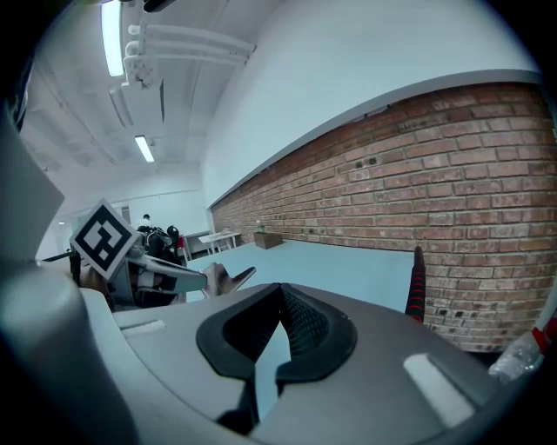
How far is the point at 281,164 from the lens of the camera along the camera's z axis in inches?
39.85

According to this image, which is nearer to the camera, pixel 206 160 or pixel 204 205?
pixel 206 160

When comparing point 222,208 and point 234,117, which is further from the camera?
point 222,208

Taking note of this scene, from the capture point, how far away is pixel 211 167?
236.1 cm

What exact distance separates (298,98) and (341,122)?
298 millimetres

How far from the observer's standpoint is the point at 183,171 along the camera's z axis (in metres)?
3.482

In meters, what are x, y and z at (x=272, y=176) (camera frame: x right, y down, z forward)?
(-0.068, -0.389, 1.135)

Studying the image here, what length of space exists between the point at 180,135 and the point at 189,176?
1.626m

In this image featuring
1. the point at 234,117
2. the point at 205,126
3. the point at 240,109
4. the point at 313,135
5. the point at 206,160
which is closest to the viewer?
the point at 313,135

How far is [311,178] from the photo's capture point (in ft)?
2.689

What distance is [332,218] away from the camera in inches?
29.57

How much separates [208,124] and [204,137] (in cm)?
53.0

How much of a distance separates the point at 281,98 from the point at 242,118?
63.9 cm

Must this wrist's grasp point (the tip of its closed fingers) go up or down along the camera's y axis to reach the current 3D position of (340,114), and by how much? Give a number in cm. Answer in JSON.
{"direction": "up", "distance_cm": 52.7}

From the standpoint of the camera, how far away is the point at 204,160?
2.981 meters

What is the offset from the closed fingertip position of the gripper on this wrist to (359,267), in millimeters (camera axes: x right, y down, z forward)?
(325, 136, 356)

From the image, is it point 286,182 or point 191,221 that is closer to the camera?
point 286,182

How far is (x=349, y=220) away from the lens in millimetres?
670

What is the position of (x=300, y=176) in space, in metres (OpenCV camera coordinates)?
(0.142, -0.305, 0.886)

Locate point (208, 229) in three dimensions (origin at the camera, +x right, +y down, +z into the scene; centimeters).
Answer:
(-236.6, 31.8, 398.2)

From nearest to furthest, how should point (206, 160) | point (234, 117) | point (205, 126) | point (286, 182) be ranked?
point (286, 182)
point (234, 117)
point (205, 126)
point (206, 160)

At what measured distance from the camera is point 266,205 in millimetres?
1291

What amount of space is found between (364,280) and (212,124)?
305.9 centimetres

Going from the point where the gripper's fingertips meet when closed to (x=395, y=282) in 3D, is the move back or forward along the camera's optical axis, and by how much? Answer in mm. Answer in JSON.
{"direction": "forward", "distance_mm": 206}

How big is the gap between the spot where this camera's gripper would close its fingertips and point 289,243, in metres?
0.897

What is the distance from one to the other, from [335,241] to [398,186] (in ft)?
1.486

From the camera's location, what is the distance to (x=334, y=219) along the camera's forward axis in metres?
0.742
